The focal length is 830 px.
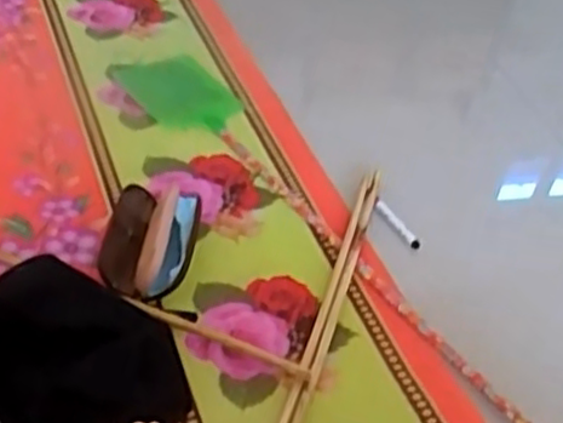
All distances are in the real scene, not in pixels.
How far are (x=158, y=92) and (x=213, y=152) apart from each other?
0.463ft

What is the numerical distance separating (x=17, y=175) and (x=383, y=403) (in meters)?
0.520

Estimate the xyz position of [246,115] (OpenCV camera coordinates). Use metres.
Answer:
(-0.050, -0.138, 1.197)

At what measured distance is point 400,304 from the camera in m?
0.945

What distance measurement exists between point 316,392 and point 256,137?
42.9cm

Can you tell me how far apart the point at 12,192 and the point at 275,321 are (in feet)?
1.181

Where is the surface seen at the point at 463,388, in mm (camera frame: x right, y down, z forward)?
(191, 186, 877)

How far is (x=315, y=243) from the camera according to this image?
99.8 cm

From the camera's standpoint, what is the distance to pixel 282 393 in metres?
0.841

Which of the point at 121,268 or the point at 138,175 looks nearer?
the point at 121,268

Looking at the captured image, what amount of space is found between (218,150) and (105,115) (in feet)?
0.540

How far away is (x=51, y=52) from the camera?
1222mm

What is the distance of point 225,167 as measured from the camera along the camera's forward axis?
108.3 cm

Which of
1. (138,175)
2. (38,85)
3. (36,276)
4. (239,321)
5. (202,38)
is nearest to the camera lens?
(36,276)

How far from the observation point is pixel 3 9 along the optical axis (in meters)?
1.272

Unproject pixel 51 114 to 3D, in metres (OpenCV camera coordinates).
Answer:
(-0.311, -0.131, 1.131)

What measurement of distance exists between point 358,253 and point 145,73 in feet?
1.440

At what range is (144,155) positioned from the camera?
1089 mm

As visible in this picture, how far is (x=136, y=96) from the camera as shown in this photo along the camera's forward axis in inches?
46.16

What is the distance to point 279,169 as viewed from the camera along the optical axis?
110.8cm

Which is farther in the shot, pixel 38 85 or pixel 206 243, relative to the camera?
pixel 38 85

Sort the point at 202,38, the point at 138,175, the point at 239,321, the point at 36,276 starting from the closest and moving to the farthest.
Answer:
the point at 36,276
the point at 239,321
the point at 138,175
the point at 202,38

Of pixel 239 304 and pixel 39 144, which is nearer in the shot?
pixel 239 304
